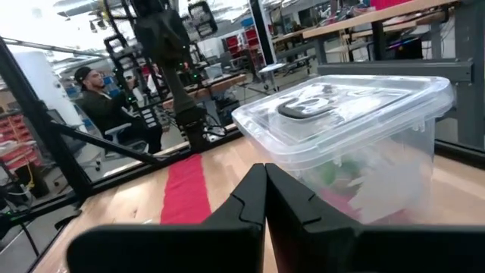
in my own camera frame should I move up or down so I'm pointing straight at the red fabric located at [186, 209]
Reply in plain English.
As shown by the wrist cam, the gripper reaches the red fabric located at [186, 209] in aim by moving down.
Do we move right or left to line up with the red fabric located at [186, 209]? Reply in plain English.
To center on the red fabric located at [186, 209], the arm must translate left.
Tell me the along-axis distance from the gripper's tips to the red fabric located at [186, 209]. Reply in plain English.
The forward offset of the red fabric located at [186, 209] from the gripper's fingertips along the gripper's pointing direction is 0.304 m.
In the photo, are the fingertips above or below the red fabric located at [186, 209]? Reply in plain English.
The fingertips appear above the red fabric located at [186, 209] in the photo.
